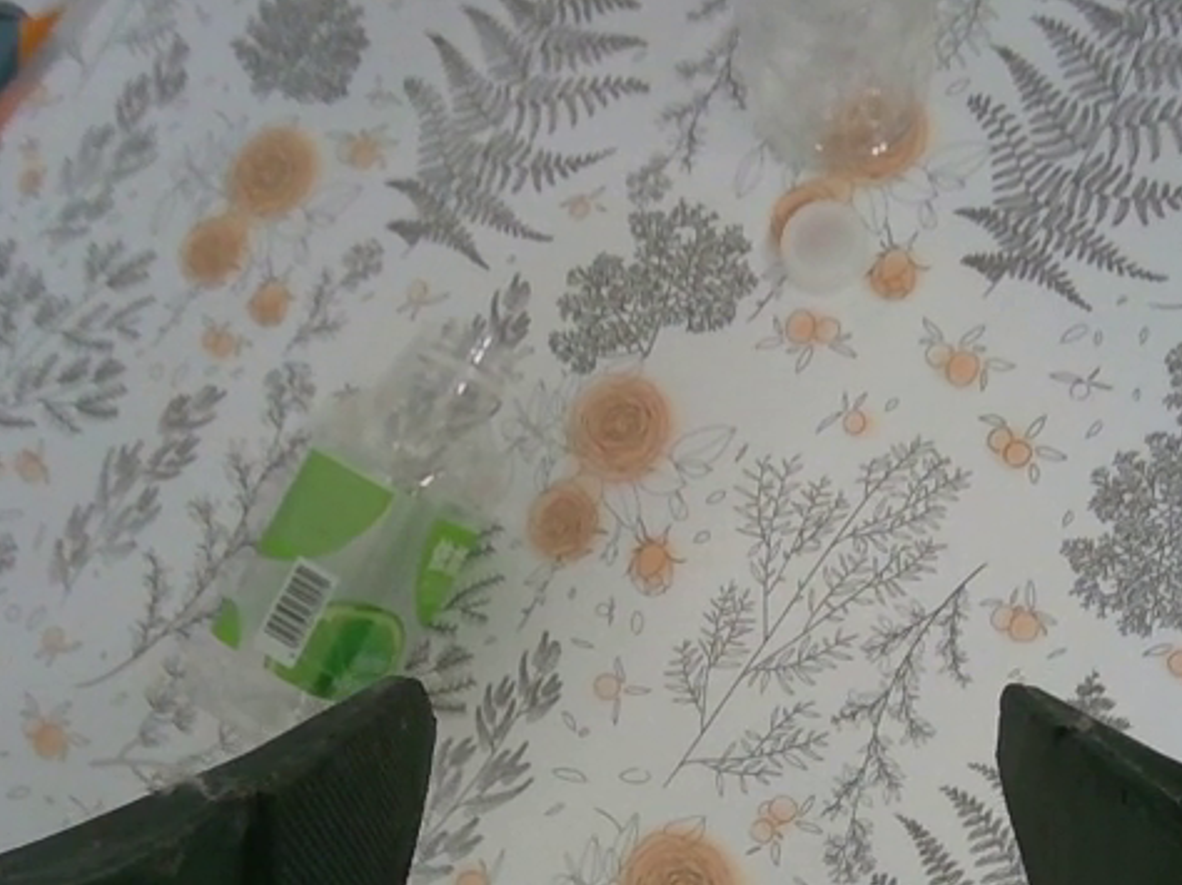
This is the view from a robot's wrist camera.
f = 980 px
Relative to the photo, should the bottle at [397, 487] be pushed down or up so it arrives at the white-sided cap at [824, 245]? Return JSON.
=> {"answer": "up"}
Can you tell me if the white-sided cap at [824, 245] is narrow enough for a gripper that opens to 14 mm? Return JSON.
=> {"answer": false}
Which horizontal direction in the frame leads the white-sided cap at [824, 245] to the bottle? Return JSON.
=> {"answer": "left"}
